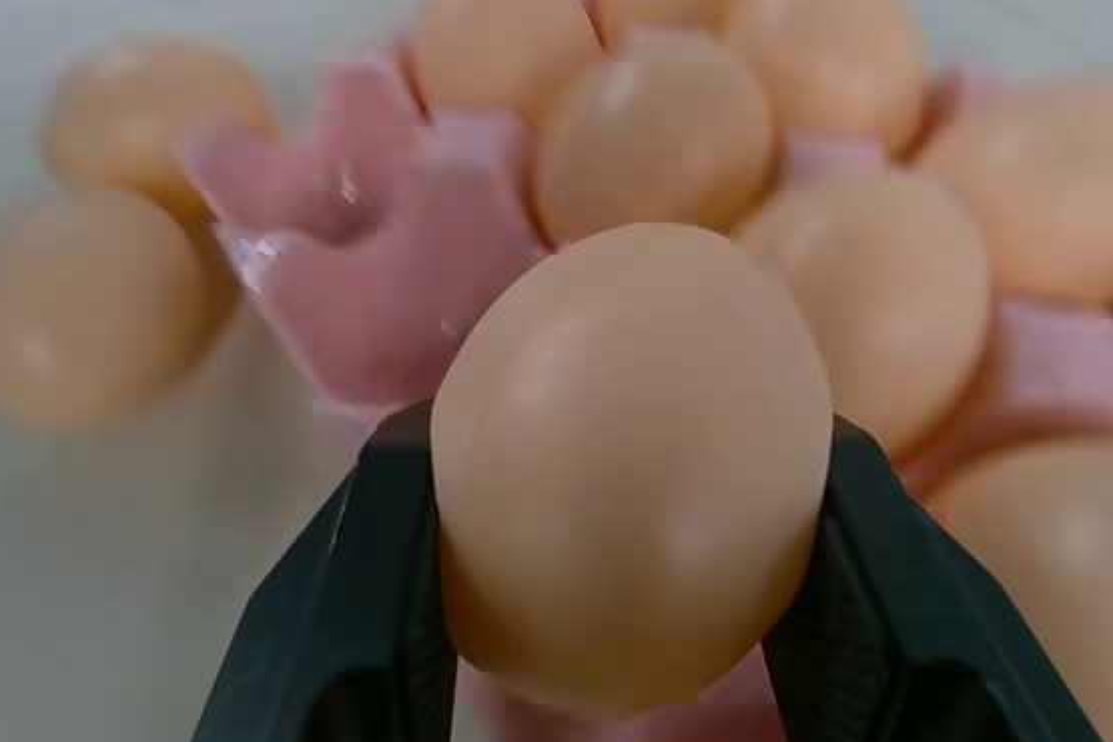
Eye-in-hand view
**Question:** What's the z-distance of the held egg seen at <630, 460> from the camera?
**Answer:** Approximately 6.3 cm.

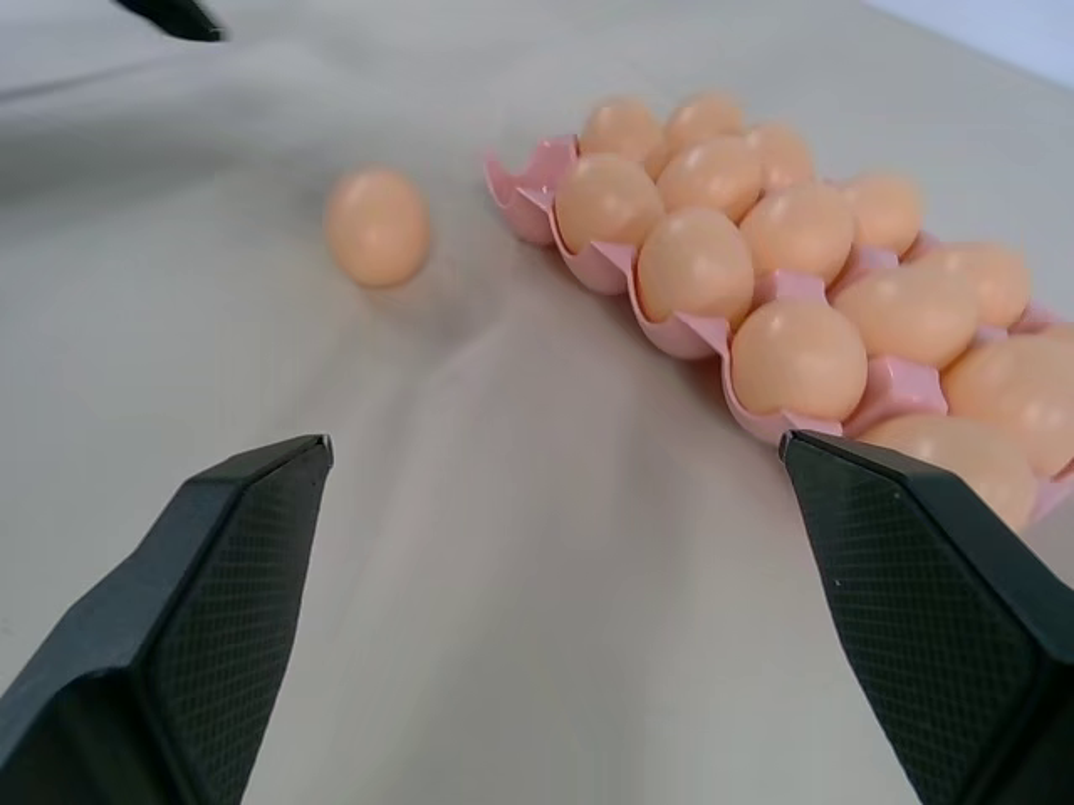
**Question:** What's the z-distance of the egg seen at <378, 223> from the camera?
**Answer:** Approximately 23.1 cm.

